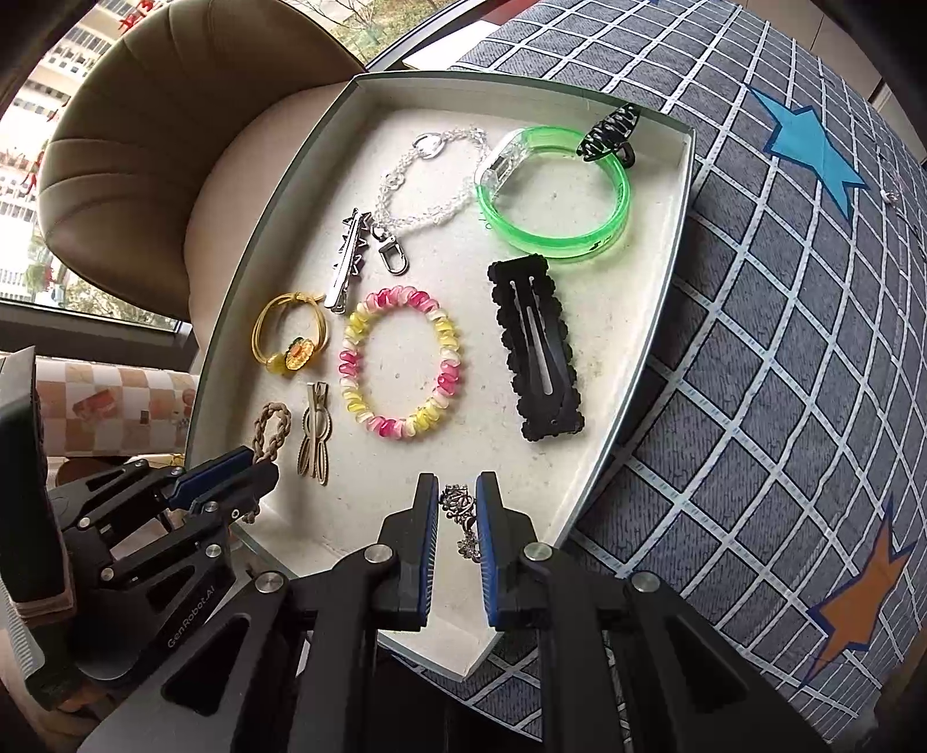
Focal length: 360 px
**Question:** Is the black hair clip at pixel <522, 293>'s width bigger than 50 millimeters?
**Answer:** No.

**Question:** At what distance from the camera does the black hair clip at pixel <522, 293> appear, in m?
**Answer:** In camera coordinates, the black hair clip at pixel <522, 293> has a depth of 0.151 meters.

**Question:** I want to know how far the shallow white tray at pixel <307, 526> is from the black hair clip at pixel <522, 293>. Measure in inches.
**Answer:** Between the shallow white tray at pixel <307, 526> and the black hair clip at pixel <522, 293>, the distance is 6.9 inches.

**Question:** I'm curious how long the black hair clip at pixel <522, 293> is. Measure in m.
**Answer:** In the real world, the longest dimension of the black hair clip at pixel <522, 293> is about 0.079 meters.

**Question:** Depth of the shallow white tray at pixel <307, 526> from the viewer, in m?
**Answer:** The shallow white tray at pixel <307, 526> is at a depth of 0.190 meters.

